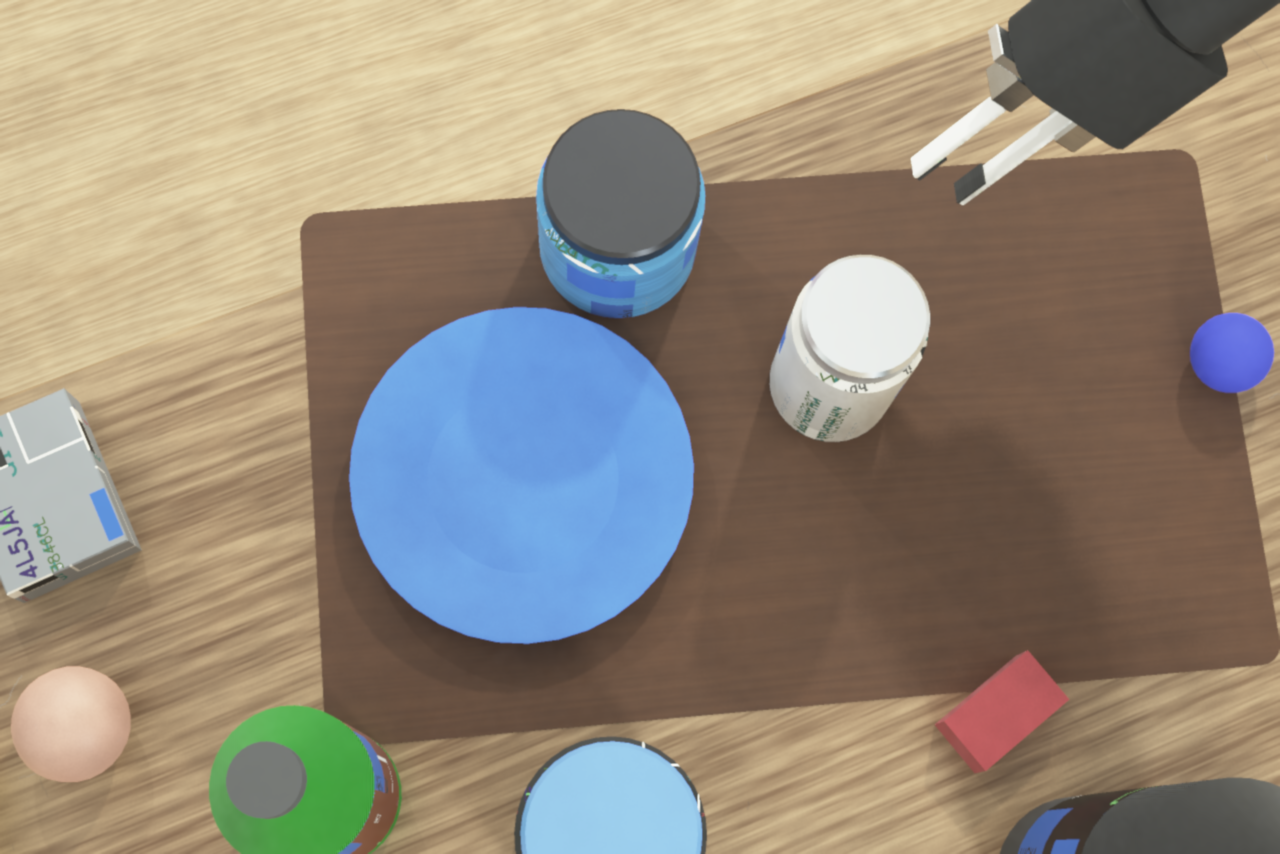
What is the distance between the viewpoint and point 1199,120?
1.017 meters

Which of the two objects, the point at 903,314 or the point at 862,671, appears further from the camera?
the point at 862,671

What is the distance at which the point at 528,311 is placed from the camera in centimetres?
95.5

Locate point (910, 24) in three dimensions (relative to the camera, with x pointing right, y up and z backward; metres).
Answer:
(0.292, 0.434, -1.935)

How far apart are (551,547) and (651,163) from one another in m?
0.207

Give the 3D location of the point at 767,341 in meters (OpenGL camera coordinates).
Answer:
(0.069, 0.047, -0.977)

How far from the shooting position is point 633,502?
0.946 metres

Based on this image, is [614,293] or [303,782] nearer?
[303,782]

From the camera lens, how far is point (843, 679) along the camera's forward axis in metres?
0.936

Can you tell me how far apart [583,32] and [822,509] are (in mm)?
1082

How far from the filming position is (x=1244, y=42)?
3.376 ft

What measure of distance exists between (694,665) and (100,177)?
3.822 ft

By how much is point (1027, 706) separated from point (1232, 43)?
0.407m

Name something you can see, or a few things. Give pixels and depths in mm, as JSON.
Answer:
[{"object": "box", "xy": [55, 500], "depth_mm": 914}, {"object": "jar", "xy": [619, 213], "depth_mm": 888}]

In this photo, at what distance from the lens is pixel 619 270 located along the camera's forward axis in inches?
35.43

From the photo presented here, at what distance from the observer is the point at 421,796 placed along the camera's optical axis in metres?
0.915

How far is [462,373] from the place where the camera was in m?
0.957

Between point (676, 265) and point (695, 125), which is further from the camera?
point (695, 125)
